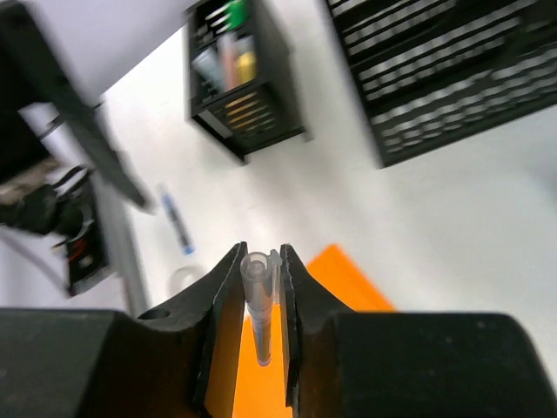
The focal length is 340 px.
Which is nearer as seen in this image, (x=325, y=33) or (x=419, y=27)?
(x=419, y=27)

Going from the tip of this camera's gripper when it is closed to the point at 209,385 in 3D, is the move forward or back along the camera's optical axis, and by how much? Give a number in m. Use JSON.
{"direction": "back", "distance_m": 0.085}

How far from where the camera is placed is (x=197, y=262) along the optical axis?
0.482m

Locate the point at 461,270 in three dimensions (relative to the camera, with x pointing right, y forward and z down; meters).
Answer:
(0.185, 0.342, 0.057)

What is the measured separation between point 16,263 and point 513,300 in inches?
32.42

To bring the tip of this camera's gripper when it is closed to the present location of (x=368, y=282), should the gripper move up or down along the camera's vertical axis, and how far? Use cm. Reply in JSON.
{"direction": "down", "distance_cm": 5.9}

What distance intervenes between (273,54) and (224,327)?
15.59 inches

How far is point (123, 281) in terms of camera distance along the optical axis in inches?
21.01

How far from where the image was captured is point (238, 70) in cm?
39.3

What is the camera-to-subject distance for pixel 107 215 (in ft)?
1.983

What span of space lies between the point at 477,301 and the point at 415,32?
13.55 inches

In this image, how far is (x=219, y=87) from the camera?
429 mm

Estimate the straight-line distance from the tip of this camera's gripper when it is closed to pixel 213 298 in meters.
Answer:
0.064

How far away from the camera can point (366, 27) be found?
432 mm

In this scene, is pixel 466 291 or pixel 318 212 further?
pixel 318 212

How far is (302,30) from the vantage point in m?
0.542

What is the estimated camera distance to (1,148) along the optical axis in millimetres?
208

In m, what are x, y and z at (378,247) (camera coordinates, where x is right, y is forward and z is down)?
(0.112, 0.384, 0.038)

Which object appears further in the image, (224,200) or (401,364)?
(224,200)

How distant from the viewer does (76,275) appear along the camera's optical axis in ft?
1.884

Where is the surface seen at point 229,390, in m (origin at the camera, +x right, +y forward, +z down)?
(-0.013, 0.089, 0.047)

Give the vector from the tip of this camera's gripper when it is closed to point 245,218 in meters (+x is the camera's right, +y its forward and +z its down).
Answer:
(-0.039, 0.322, -0.011)

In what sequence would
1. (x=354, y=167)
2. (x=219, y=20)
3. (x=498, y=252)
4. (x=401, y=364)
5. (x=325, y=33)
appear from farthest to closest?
(x=325, y=33) > (x=219, y=20) > (x=354, y=167) > (x=498, y=252) > (x=401, y=364)

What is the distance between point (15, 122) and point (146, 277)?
34.4 cm

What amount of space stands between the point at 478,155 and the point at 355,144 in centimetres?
14.0

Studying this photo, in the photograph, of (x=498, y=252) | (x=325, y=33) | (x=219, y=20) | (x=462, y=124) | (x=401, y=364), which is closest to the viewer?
(x=401, y=364)

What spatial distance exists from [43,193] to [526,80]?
0.618 metres
